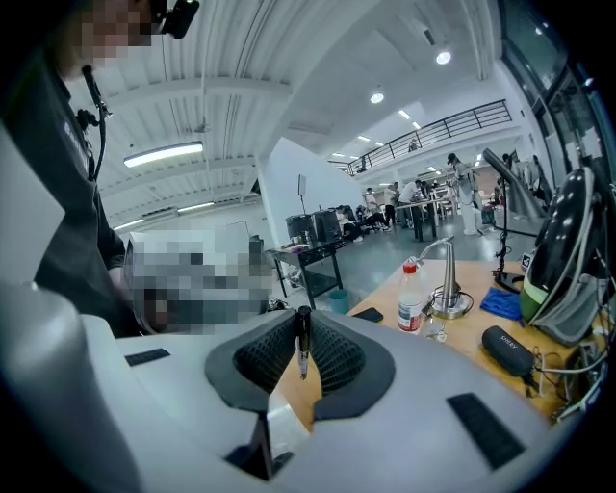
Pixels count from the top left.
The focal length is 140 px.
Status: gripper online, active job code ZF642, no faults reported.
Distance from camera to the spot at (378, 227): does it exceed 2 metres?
yes
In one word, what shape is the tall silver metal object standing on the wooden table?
Cone
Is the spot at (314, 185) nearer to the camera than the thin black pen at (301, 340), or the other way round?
the thin black pen at (301, 340)
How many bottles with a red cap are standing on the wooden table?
One
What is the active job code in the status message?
The active job code is ZF642.
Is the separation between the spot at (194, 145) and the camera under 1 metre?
no
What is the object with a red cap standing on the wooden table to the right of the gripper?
A plastic bottle
